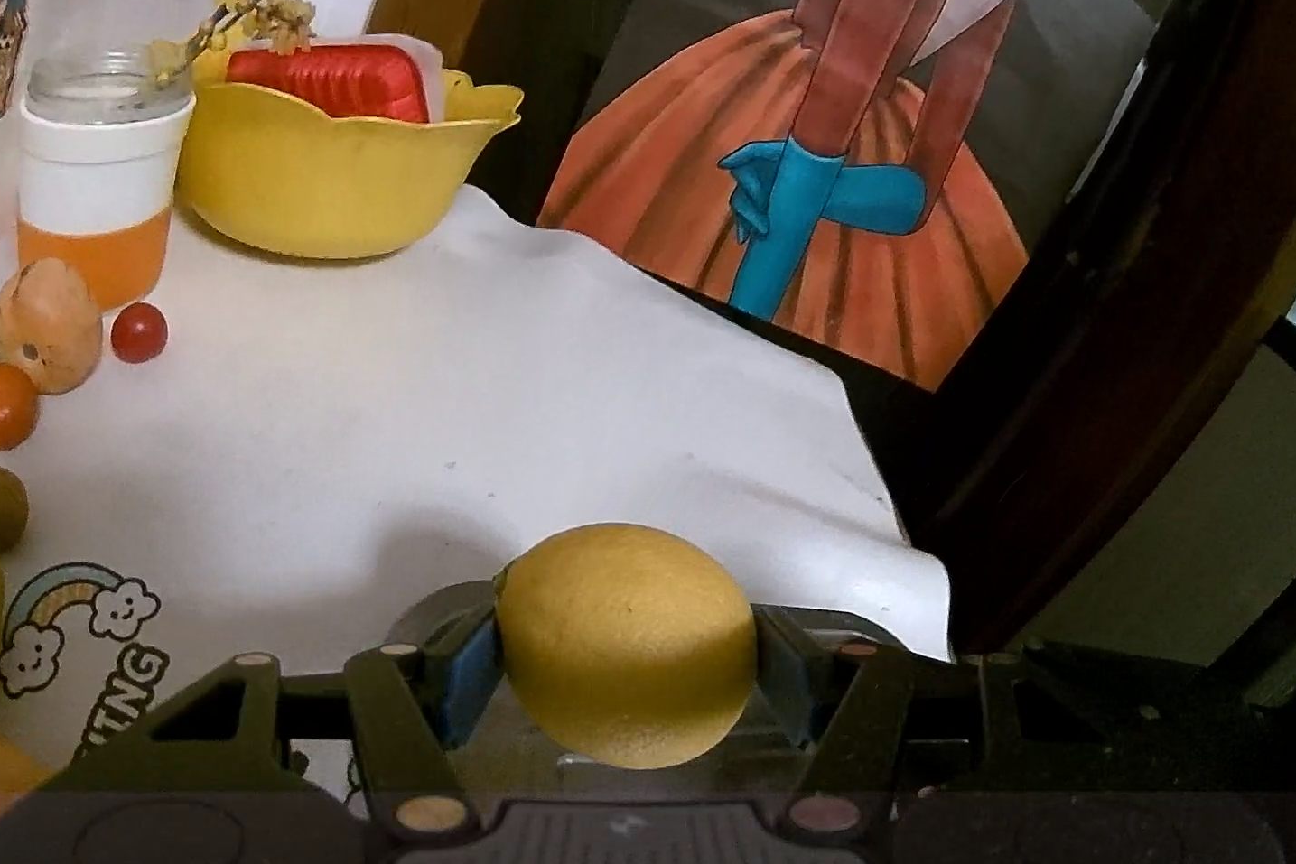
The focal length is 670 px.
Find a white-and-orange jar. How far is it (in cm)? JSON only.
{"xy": [103, 134], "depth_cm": 17.2}
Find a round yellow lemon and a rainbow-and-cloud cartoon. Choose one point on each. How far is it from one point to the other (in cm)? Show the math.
Round yellow lemon: at (629, 640), depth ≈ 13.0 cm
Rainbow-and-cloud cartoon: at (113, 603), depth ≈ 15.0 cm
Gap across the image ≈ 15.0 cm
Depth gap = 15.0 - 13.0 = 2.0 cm
Distance = √(gap across the image² + depth gap²) = √(15.0² + 2.0²) = 15.1 cm
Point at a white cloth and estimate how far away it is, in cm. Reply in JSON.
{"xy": [349, 440], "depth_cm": 24.5}
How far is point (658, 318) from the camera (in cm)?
45.1
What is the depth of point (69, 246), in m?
0.19
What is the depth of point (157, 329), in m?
0.22
